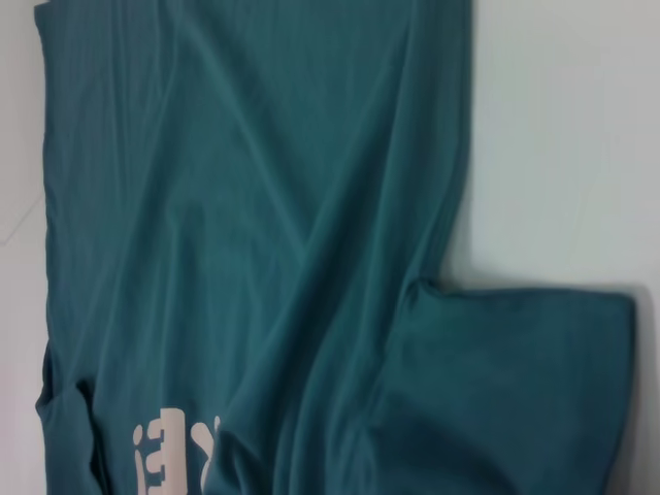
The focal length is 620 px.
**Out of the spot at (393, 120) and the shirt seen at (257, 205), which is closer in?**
the spot at (393, 120)

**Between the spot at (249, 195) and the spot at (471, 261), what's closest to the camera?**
the spot at (471, 261)

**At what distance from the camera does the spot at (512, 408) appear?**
21.2 centimetres

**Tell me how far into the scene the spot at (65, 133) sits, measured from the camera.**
60.0 centimetres

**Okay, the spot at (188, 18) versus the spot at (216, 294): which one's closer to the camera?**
the spot at (216, 294)

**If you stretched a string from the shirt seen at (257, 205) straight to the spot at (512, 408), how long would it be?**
18.6 centimetres

